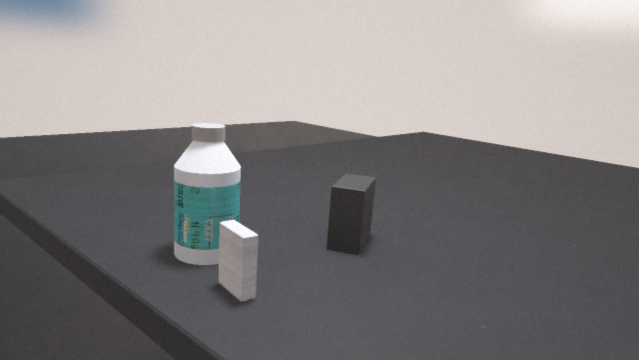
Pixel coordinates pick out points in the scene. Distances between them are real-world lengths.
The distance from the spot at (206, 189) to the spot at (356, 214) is 6.0 in.
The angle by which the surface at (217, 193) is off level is 90°.
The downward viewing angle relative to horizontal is 14°.
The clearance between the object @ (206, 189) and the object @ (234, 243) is 1.4 in.
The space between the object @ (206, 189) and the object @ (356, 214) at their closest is 3.6 in.
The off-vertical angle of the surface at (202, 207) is 0°.
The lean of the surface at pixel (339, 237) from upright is 0°.
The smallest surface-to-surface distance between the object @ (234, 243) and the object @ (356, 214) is 4.6 in.
